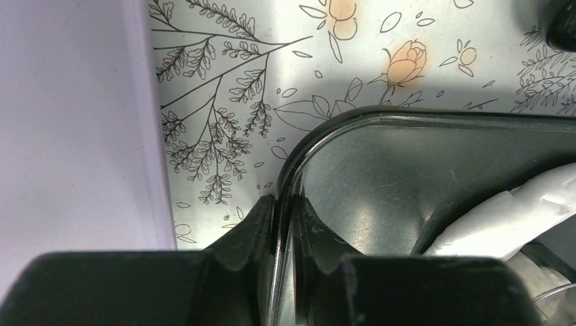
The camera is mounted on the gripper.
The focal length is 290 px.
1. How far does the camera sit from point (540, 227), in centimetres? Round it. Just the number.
17
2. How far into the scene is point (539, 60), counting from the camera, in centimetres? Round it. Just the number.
14
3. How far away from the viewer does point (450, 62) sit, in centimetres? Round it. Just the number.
13
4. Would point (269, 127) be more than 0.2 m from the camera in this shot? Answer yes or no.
No
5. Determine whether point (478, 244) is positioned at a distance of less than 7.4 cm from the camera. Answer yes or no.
No
